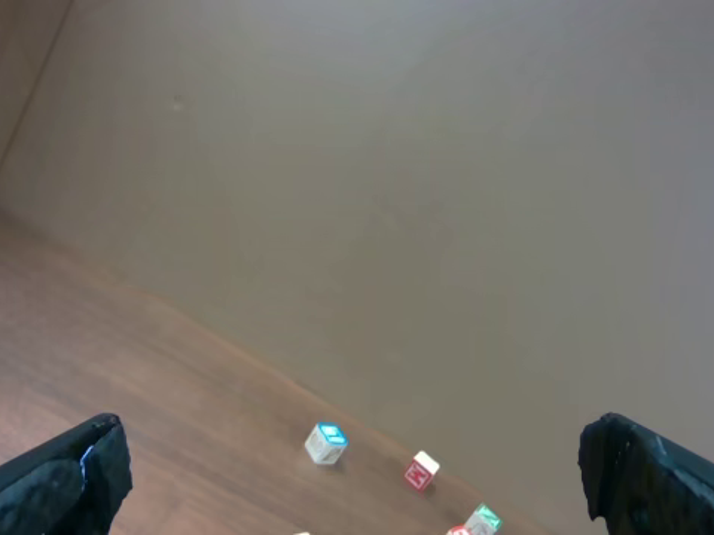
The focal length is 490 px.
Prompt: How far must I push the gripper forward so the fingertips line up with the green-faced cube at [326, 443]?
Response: 31.0cm

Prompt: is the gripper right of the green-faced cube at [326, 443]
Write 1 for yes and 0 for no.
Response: 1

